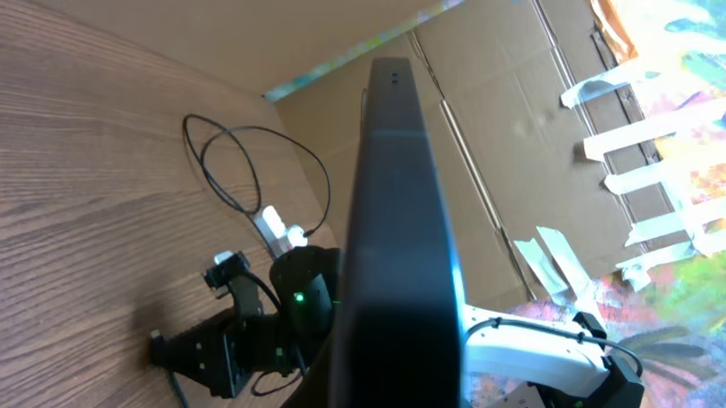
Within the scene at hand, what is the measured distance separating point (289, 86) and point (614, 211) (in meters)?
0.93

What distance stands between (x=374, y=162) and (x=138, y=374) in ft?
1.35

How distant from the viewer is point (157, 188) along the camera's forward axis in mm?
497

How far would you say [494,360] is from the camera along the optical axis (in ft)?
1.22

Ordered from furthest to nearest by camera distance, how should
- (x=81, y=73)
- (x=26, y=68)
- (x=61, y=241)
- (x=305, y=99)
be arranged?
(x=305, y=99) > (x=81, y=73) > (x=26, y=68) > (x=61, y=241)

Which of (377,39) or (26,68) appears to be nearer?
(26,68)

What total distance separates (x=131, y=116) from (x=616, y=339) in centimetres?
121.4

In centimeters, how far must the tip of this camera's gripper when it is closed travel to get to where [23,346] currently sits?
34.1

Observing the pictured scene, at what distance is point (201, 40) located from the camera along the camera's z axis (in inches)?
25.78

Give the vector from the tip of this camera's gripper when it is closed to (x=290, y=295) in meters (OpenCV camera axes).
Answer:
(-0.061, 0.044, 0.219)

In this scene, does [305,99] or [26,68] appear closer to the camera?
[26,68]

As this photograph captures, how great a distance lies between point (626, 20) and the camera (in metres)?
0.90

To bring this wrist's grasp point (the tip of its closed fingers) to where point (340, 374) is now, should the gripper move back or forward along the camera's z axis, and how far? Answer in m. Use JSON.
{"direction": "back", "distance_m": 0.049}

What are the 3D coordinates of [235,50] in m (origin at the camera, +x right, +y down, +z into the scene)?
(-0.260, -0.312, 0.740)

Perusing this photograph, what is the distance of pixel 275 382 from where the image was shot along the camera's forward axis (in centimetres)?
55.6

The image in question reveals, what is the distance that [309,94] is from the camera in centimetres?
106.5

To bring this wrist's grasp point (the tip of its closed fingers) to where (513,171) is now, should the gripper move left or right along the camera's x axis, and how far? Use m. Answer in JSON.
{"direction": "right", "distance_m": 0.398}

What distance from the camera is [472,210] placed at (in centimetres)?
100.7

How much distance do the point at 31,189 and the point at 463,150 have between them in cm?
88.1

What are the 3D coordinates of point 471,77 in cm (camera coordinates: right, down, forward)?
(28.3, -33.5, 96.9)

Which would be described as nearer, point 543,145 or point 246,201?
point 246,201

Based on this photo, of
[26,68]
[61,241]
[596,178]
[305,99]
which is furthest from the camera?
[305,99]

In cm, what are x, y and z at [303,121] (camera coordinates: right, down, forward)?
(-17.7, -24.3, 108.0)

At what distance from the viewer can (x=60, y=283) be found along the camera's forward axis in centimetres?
33.3

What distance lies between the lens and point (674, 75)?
0.90m

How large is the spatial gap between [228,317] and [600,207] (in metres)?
0.95

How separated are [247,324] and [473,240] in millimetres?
771
